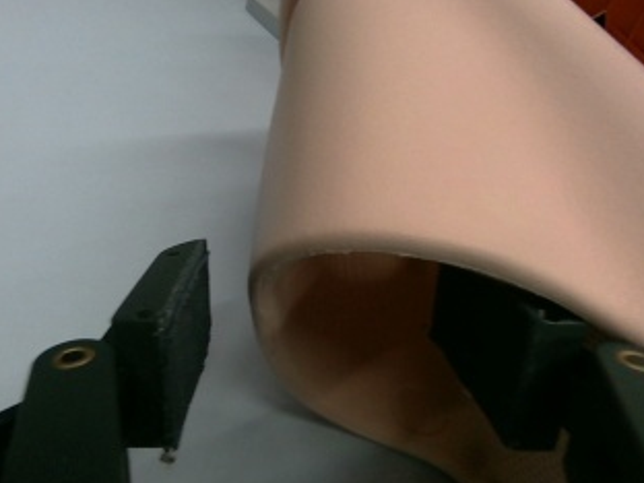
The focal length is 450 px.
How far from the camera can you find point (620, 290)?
0.075m

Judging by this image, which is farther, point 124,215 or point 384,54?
point 124,215

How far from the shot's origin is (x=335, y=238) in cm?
7.1

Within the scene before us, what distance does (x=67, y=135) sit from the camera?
0.181m

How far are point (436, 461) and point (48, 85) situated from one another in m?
0.226

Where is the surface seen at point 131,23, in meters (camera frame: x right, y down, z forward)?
(-0.123, -0.141, 0.277)

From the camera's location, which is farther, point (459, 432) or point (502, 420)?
point (459, 432)

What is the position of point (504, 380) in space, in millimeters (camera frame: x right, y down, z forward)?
(30, 23, 77)

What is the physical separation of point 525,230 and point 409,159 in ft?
0.071

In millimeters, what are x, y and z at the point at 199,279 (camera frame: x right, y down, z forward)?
(-24, 8, 87)

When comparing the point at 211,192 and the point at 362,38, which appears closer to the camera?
the point at 362,38

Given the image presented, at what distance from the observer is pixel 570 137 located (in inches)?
3.39

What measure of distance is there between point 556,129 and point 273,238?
0.185 ft

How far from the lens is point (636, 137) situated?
3.51 inches

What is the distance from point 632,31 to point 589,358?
1.269ft

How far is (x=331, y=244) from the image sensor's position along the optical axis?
0.072m

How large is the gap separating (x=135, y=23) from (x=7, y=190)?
17.8 centimetres

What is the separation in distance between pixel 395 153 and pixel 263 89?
201 millimetres

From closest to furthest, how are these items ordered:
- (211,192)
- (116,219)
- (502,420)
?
1. (502,420)
2. (116,219)
3. (211,192)

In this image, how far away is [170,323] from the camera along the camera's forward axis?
6.9 centimetres

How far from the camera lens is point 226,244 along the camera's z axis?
0.163m

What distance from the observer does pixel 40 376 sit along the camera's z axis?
0.057 metres

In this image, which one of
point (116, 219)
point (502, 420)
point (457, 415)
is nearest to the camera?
point (502, 420)
